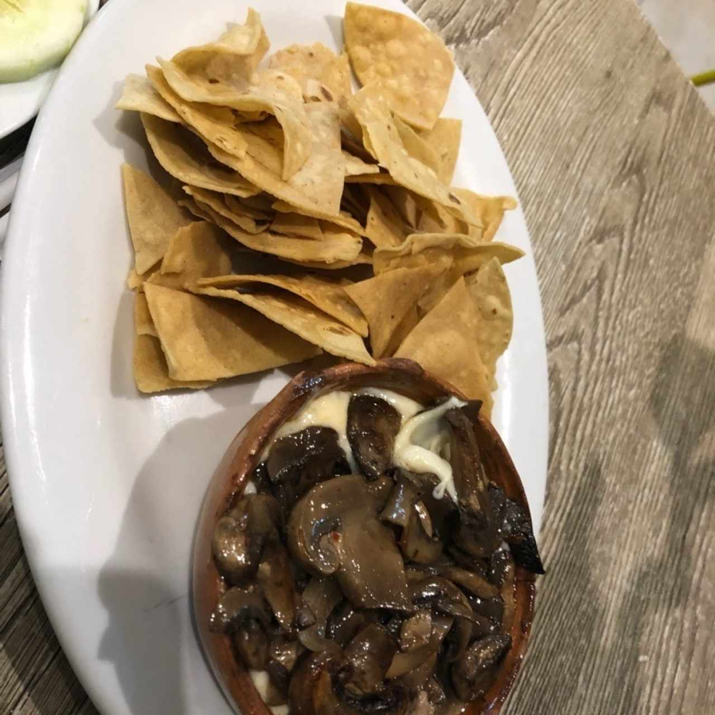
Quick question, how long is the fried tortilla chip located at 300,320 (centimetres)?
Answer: 6.7
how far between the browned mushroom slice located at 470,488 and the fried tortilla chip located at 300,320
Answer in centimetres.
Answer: 8.2
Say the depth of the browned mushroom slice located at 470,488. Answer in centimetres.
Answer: 35.4
